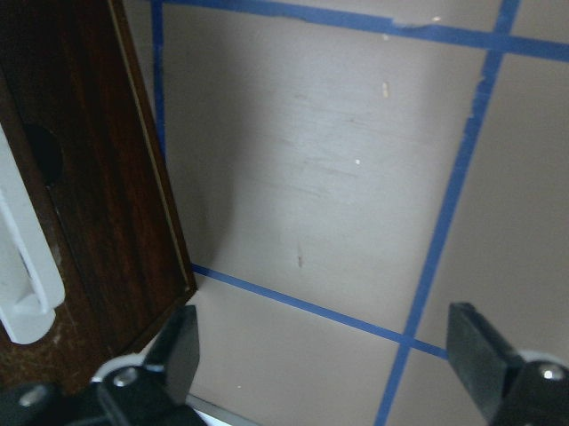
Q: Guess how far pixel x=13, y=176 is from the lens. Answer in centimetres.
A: 20.7 centimetres.
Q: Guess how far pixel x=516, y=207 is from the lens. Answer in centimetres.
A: 27.6 centimetres.
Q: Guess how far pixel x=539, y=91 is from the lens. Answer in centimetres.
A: 24.6 centimetres.
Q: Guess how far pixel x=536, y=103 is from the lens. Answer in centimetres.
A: 24.8 centimetres.
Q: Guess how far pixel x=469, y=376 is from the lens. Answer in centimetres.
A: 12.7 centimetres.
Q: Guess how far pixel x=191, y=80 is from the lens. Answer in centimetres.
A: 32.3 centimetres.
